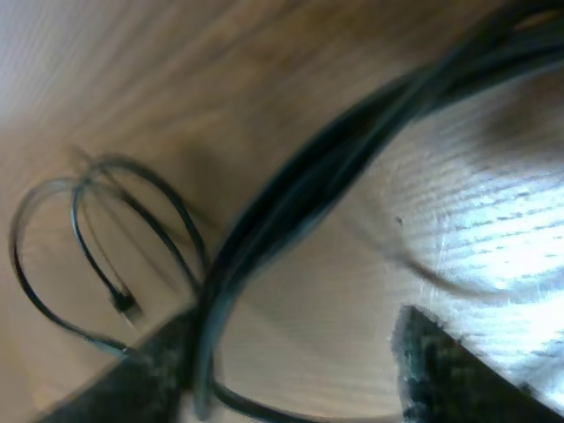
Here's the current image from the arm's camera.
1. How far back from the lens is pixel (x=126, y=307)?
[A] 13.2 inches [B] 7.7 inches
[A]
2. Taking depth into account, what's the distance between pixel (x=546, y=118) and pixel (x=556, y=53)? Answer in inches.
0.7 inches
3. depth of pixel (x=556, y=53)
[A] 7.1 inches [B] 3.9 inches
[B]
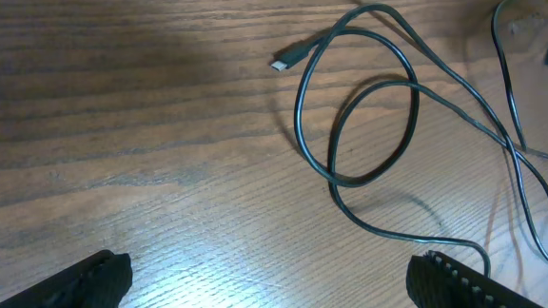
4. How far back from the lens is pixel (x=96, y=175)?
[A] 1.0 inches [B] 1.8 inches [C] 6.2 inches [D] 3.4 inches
[C]
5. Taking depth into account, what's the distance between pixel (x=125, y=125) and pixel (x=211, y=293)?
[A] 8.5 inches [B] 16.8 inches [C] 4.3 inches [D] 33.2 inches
[C]
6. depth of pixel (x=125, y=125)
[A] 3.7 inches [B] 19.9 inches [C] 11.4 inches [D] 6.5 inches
[D]
